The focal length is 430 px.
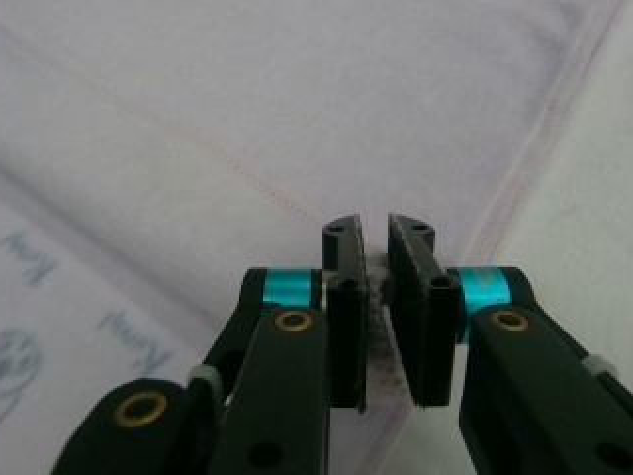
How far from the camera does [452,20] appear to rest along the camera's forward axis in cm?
18.5

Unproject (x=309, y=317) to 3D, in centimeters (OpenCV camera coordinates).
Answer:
(-0.1, 1.2, 6.7)

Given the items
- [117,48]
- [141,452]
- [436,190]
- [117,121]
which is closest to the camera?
[141,452]

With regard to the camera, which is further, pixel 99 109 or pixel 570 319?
pixel 99 109

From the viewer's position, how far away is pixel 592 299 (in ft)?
0.38

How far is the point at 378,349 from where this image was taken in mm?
92

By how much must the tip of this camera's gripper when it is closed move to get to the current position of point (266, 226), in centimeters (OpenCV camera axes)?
(-2.7, -1.0, 1.9)

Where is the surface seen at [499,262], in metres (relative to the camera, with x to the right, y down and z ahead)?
(0.054, 0.007, 0.124)

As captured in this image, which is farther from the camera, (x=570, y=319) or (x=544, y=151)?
(x=544, y=151)

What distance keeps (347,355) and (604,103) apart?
0.14m

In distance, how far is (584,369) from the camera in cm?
5.4

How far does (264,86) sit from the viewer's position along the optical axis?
18.3 centimetres

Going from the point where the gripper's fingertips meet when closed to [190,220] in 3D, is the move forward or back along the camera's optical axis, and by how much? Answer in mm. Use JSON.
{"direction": "forward", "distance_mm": 25}

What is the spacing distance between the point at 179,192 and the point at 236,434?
0.11 meters

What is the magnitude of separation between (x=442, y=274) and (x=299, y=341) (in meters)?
0.03

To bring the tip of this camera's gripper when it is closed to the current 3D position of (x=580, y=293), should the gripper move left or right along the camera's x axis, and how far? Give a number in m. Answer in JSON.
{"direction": "right", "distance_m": 0.061}

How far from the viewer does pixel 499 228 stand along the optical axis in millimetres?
129

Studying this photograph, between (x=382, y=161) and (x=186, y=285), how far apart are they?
3.04 inches

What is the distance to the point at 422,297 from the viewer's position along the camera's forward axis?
0.07m

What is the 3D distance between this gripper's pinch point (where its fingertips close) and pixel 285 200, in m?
0.04

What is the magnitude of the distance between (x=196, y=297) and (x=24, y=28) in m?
0.20

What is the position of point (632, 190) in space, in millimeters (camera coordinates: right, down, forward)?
(99, -15, 131)

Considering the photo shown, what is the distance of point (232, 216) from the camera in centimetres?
13.6

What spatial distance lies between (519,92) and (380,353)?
121 mm

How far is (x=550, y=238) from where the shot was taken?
0.13m

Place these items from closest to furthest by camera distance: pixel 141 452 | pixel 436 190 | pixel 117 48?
pixel 141 452, pixel 436 190, pixel 117 48

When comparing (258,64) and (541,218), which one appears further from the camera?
(258,64)
